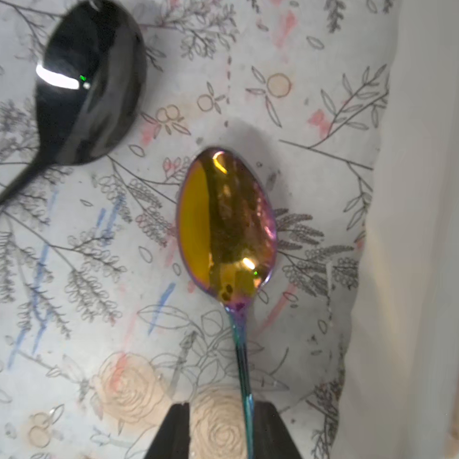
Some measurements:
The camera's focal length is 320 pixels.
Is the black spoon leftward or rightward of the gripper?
For the black spoon, it's left.
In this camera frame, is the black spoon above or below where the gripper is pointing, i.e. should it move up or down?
In the picture, up.
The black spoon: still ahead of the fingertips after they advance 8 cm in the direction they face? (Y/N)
N
